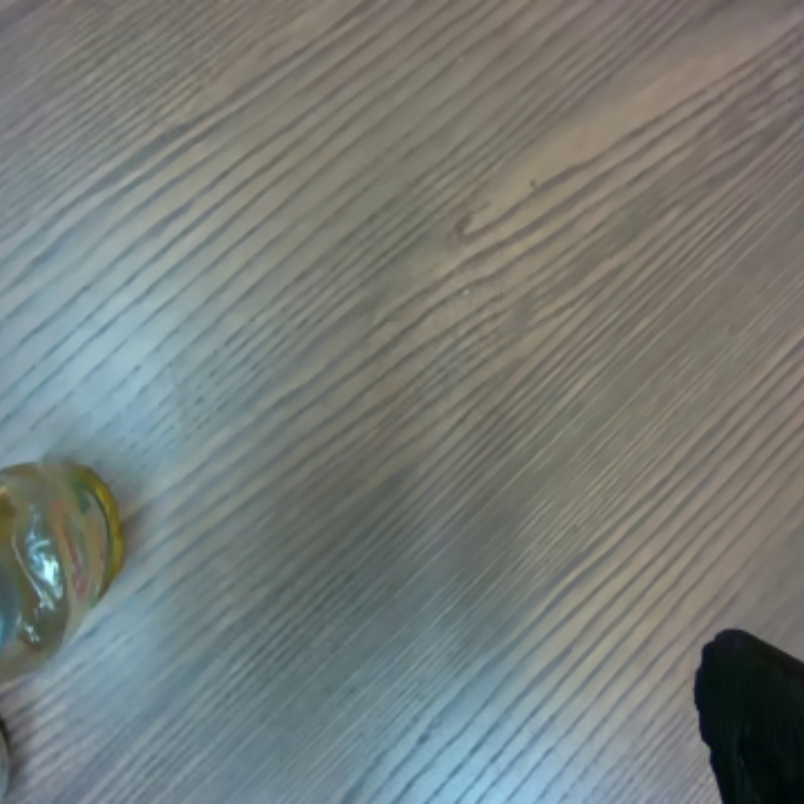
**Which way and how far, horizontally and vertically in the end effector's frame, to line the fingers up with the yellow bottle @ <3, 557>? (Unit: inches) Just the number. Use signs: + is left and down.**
(3.5, 1.6)

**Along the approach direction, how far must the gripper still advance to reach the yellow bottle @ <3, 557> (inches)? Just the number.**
3.0

